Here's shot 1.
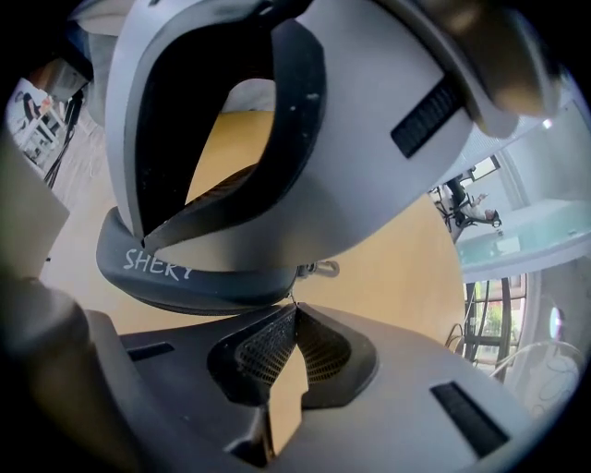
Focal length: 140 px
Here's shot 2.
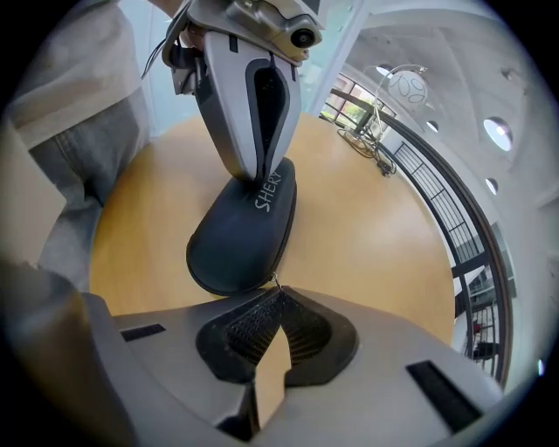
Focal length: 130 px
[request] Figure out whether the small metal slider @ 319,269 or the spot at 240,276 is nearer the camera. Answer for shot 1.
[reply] The spot at 240,276.
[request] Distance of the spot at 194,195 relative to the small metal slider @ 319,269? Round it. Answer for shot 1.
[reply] Approx. 15 centimeters.
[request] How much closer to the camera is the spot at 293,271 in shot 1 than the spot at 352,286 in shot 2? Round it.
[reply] 5 centimeters.
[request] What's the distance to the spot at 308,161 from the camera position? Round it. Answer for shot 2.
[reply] Approx. 26 centimeters.
